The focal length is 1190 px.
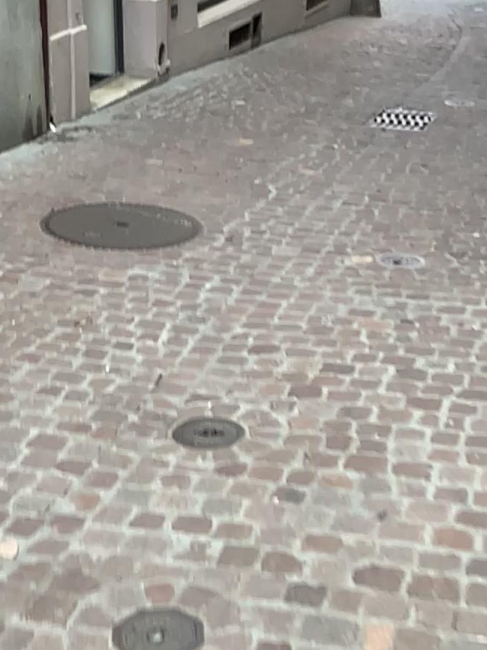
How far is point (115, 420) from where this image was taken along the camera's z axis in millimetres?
3403

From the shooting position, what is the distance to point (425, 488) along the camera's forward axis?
3035 mm

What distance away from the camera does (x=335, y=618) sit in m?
2.52

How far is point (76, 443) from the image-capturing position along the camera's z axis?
10.7ft

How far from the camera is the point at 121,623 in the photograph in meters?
2.51

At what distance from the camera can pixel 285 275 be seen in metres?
4.63

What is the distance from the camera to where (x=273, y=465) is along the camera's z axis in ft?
10.4

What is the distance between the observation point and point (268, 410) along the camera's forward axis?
3.48m
